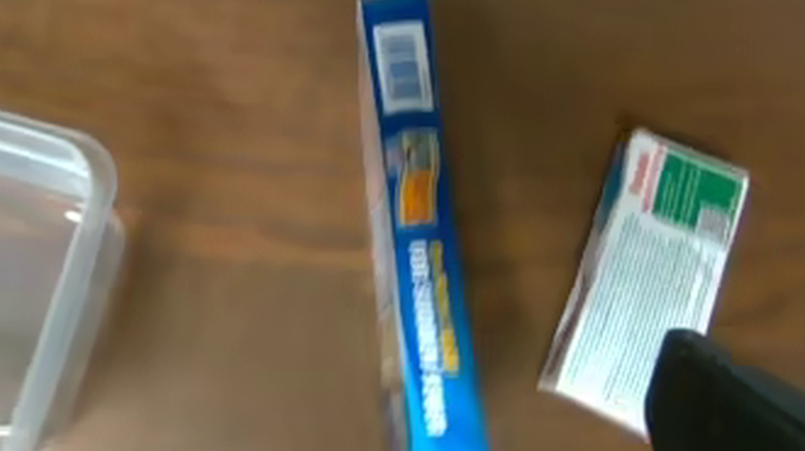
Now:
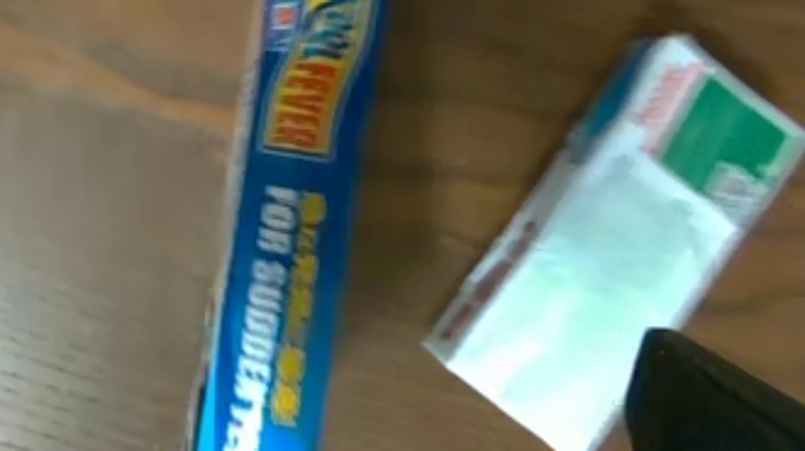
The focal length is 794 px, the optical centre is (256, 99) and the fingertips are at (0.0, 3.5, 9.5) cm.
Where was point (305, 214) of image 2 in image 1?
[432, 253]
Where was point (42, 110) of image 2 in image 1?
[239, 275]
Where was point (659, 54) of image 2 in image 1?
[632, 147]
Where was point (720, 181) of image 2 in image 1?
[705, 219]
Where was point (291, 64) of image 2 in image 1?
[404, 180]
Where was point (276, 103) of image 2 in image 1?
[402, 202]
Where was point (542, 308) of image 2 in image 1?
[609, 331]
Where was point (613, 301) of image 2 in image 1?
[657, 318]
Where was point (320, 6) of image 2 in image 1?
[411, 146]
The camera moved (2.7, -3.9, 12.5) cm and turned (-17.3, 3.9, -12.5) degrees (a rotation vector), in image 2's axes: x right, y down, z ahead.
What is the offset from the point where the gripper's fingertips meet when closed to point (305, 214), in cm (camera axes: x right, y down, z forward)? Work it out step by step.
Match in image 1: (432, 253)
Lens distortion: small
Without the rotation = (432, 253) rotated by (17.3, -3.9, 12.5) degrees = (363, 40)
Disparity in y = 40 - 214 = -174 px
Pixels from centre = 40 - 99 = -59 px
Depth = (focal length × move down - pixels from centre × move ahead) / disparity = (794 × (-3.9) - (-59) × 12.5) / (-174) = (-3096.6 - (-737.5)) / (-174) = -2359.1 / (-174) = 13.6 cm
Right of the camera = (x - centre x) × depth / focal length = (305 - 256) × 13.6 / 794 = 0.8 cm
Down from the camera = (y - centre y) × depth / focal length = (214 - 99) × 13.6 / 794 = 2.0 cm
Offset = (right, down, depth) - fingertips = (0.8, 2.0, 13.6) - (0.0, 3.5, 9.5) = (0.8, -1.5, 4.1) cm
Is that point where the fingertips would close? no
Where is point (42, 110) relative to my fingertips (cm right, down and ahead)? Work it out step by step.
Match in image 1: (239, 275)
Lens distortion: small
Without the rotation = (239, 275) rotated by (17.3, -3.9, 12.5) degrees = (174, 21)
Disparity in x = 174 - 42 = 132 px
Pixels from centre = 174 - 256 = -82 px
Depth = (focal length × move right - pixels from centre × move ahead) / disparity = (794 × 2.7 - (-82) × 12.5) / 132 = (2143.8 - (-1025)) / 132 = 3168.8 / 132 = 24.0 cm
Right of the camera = (x - centre x) × depth / focal length = (42 - 256) × 24.0 / 794 = -6.5 cm
Down from the camera = (y - centre y) × depth / focal length = (110 - 99) × 24.0 / 794 = 0.3 cm
Offset = (right, down, depth) - fingertips = (-6.5, 0.3, 24.0) - (0.0, 3.5, 9.5) = (-6.5, -3.2, 14.5) cm
Is that point where the fingertips would close? no
